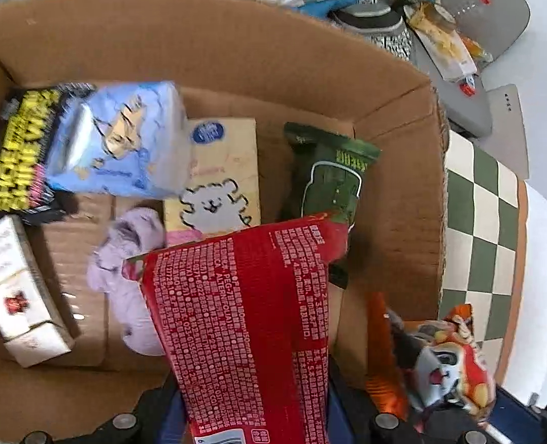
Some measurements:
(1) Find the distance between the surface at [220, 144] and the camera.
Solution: about 193 mm
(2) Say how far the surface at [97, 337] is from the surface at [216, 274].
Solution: about 174 mm
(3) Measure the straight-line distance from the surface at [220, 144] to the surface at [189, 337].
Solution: about 139 mm
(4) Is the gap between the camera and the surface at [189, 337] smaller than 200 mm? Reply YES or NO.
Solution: YES
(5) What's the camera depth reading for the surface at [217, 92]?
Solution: about 241 mm
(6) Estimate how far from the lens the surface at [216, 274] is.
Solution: about 84 mm
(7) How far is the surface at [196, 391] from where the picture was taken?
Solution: about 84 mm
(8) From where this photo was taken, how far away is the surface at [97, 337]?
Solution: about 194 mm
